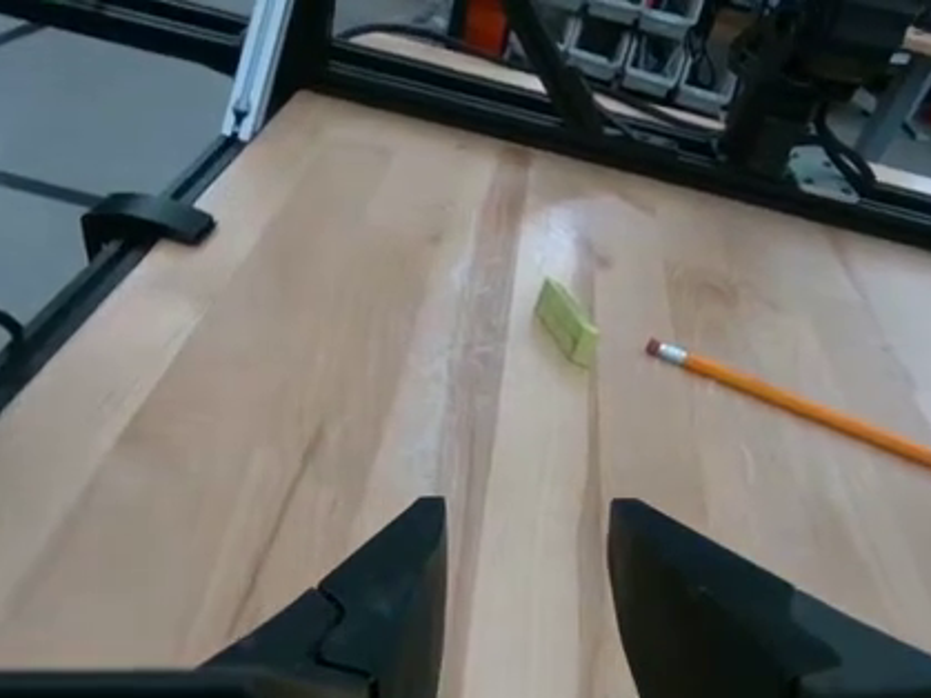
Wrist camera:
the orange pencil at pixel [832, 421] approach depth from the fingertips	242 millimetres
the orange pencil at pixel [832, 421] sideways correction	right 179 millimetres
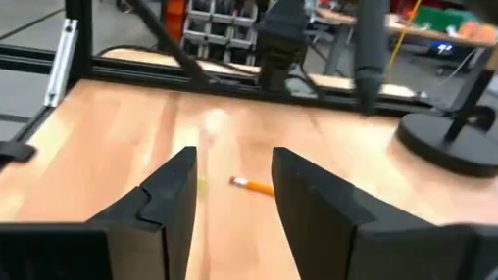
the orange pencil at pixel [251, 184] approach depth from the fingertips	228 millimetres
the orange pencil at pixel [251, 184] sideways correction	right 46 millimetres
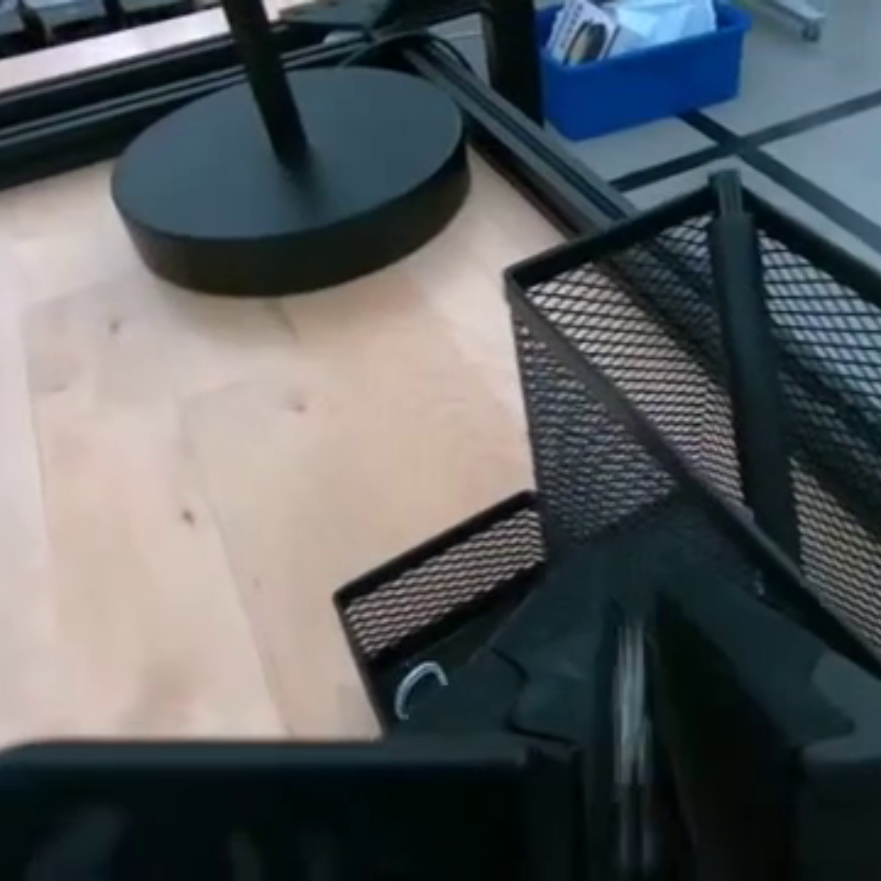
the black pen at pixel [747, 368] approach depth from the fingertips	47 millimetres
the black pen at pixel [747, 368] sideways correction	right 26 millimetres
